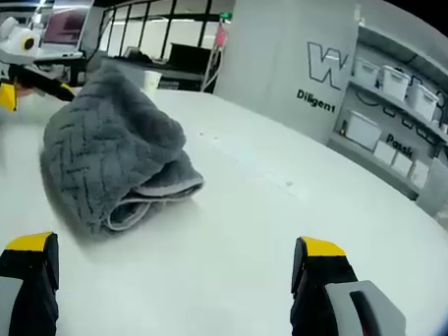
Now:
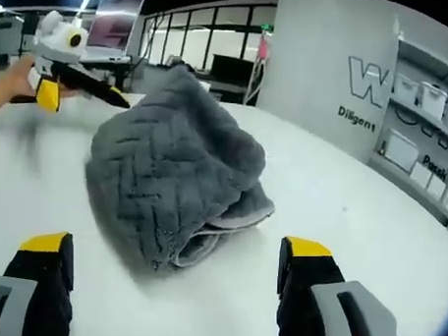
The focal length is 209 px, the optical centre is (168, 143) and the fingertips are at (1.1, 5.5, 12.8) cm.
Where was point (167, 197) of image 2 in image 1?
[94, 168]
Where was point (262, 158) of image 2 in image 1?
[180, 134]
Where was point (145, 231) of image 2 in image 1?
[80, 198]
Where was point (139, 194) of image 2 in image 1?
[74, 168]
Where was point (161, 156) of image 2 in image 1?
[90, 137]
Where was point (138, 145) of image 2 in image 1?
[73, 130]
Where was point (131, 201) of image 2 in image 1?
[69, 176]
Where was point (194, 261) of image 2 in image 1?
[127, 226]
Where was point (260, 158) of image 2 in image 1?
[178, 134]
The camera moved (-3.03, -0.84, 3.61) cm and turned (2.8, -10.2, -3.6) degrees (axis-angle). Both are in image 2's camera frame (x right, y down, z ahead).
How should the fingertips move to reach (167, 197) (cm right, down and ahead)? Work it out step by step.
In image 1: (94, 168)
Lens distortion: too large to triangulate
Estimated depth ≈ 13.9 cm
Right of the camera = (x − centre x) × depth / focal length = (167 − 168) × 13.9 / 209 = -0.1 cm
Down from the camera = (y − centre y) × depth / focal length = (197 − 143) × 13.9 / 209 = 3.6 cm
From the fingertips = (right, down, depth) − fingertips = (-0.1, 3.6, 13.9) − (1.1, 5.5, 12.8) = (-1.2, -1.9, 1.1) cm
Would closing now pinch that exact spot? no
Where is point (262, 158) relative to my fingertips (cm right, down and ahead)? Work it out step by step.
In image 1: (180, 134)
Lens distortion: too large to triangulate
Estimated depth ≈ 15.9 cm
Right of the camera ≈ 7.8 cm
Down from the camera ≈ 1.3 cm
From the fingertips = (right, down, depth) − fingertips = (7.8, 1.3, 15.9) − (1.1, 5.5, 12.8) = (6.7, -4.2, 3.1) cm
Would closing now pinch that exact spot? no
